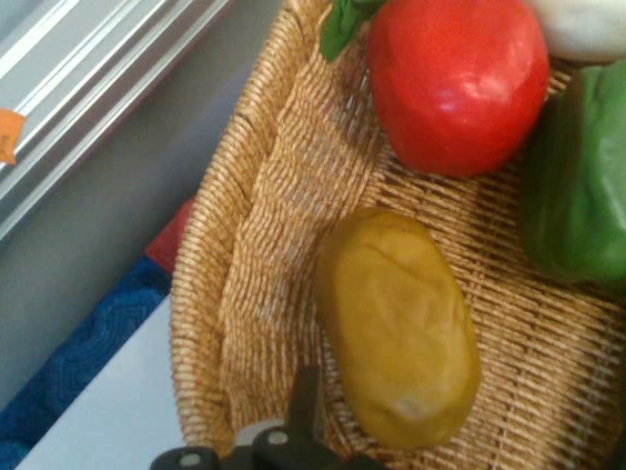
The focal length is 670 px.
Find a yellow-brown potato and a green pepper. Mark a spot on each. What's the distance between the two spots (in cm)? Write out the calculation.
Yellow-brown potato: at (396, 327), depth ~ 22.6 cm
Green pepper: at (617, 178), depth ~ 22.8 cm
Gap across the image ~ 9.0 cm
Depth gap = 22.8 - 22.6 = 0.2 cm
Distance = sqrt(gap across the image**2 + depth gap**2) = sqrt(9.0**2 + 0.2**2) = 9.0 cm
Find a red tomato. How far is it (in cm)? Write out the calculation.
Pixel: (458, 81)
Opposite edges: (372, 88), (547, 88)
Size in pixels = 547 - 372 = 175 px
Actual size ~ 6.7 cm
Depth = focal length * actual size / size in pixels = 670 * 6.7 / 175 = 25.7 cm
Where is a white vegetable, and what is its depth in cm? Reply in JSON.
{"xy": [611, 23], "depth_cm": 27.5}
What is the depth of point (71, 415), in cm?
29.4
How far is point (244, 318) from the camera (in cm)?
25.9
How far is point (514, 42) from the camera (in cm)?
24.7
